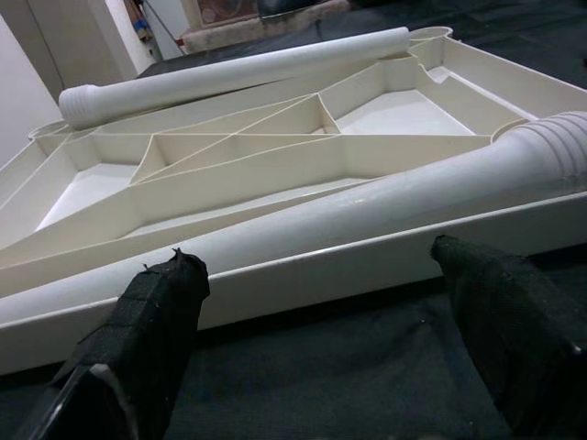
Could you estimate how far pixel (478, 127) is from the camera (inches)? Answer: ~11.1 inches
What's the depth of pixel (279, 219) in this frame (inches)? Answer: ~6.3 inches
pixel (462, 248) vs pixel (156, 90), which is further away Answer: pixel (156, 90)
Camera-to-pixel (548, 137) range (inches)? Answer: ~6.0 inches
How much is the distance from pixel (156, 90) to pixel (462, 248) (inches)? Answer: ~15.4 inches
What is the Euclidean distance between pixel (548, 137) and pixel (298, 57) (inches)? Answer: ~11.2 inches
